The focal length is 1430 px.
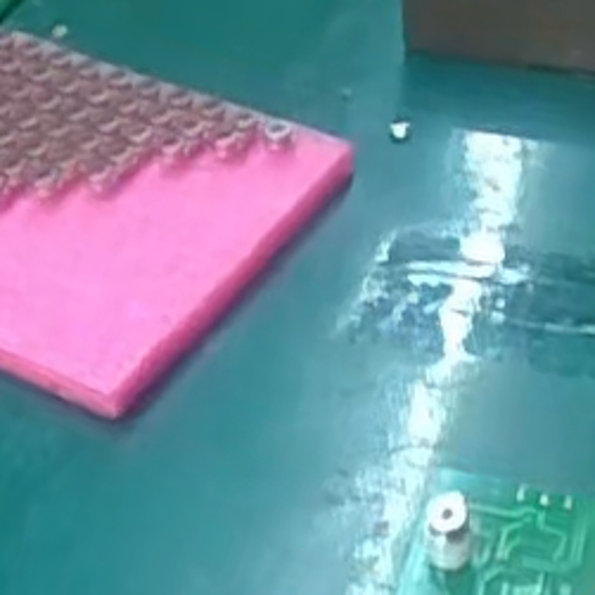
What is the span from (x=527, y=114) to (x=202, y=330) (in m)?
0.132

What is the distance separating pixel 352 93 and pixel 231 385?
123mm

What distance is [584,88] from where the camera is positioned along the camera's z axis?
0.439 metres

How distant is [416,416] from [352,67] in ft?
0.478

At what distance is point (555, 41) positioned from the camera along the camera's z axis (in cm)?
43.3

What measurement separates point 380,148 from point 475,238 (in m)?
0.050

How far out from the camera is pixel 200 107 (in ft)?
1.367

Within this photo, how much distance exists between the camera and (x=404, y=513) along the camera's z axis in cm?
33.0

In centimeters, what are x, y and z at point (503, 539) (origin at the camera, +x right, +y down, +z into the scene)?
(4.4, 5.1, 31.2)

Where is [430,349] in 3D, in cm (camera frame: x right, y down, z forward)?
(3.4, 1.3, 36.5)

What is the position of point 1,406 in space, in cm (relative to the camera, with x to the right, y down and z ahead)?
(-7.4, 2.7, 36.2)

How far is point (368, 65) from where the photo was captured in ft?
1.484

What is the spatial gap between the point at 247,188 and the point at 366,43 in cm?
8.9

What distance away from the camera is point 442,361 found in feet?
1.185

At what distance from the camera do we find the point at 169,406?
1.169 ft

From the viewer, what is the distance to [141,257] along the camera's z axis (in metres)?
0.385

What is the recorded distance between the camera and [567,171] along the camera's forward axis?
1.355 feet

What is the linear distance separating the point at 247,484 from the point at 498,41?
0.576 feet
